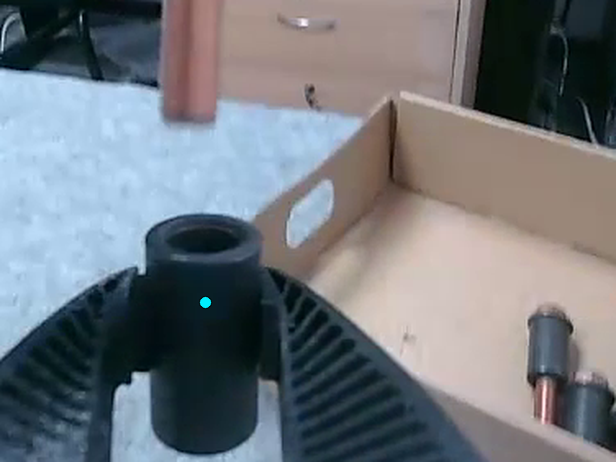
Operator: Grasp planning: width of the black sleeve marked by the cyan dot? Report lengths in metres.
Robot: 0.022 meters.
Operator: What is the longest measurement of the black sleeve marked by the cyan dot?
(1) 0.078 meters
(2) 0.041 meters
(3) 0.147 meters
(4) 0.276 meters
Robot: (2) 0.041 meters
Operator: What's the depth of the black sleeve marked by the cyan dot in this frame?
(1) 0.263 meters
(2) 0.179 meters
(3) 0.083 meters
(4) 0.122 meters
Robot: (4) 0.122 meters
